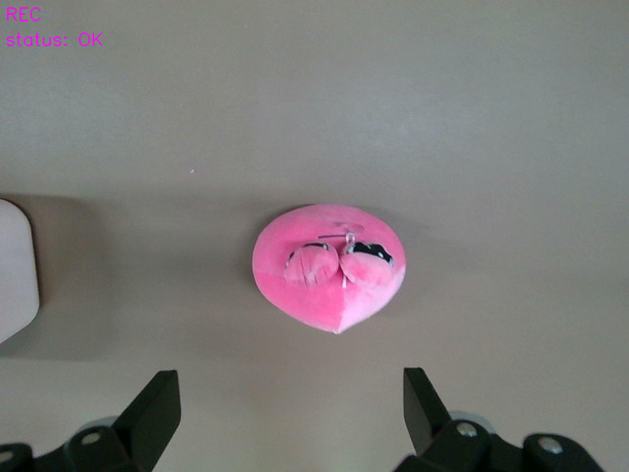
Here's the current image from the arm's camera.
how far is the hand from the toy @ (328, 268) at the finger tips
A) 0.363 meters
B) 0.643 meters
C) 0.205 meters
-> C
